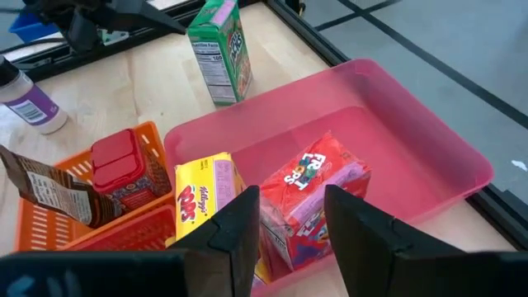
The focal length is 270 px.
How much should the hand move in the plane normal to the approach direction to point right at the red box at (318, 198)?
0.020 m right / 0.025 m down.
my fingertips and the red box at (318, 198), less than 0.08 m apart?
Yes.
